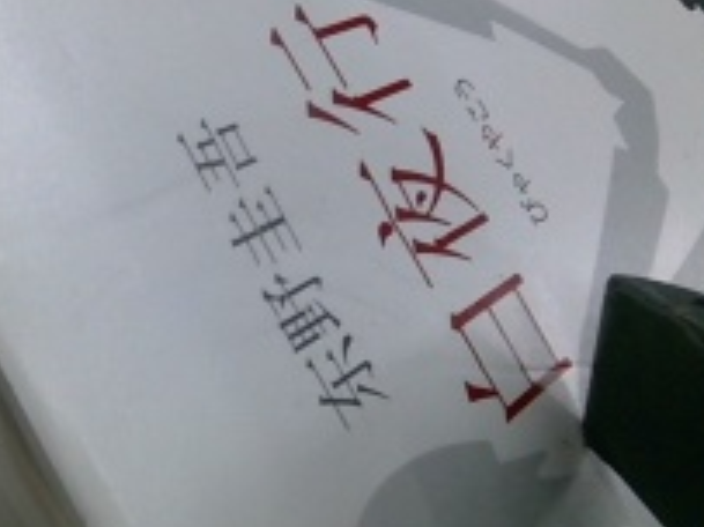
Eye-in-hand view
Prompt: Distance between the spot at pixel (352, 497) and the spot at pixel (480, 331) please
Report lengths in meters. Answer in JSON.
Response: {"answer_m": 0.030}

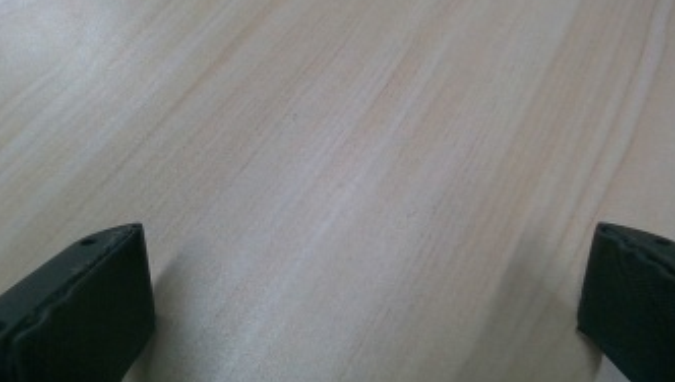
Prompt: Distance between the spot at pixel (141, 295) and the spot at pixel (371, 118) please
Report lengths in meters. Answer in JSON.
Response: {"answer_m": 0.075}

